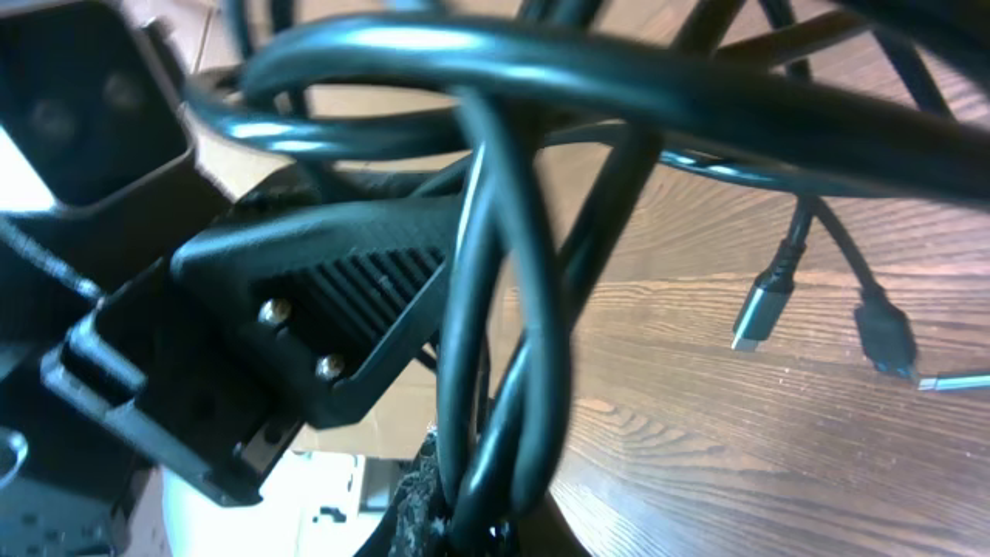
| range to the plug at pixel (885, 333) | 0.349 m. |
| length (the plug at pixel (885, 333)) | 0.062 m. |
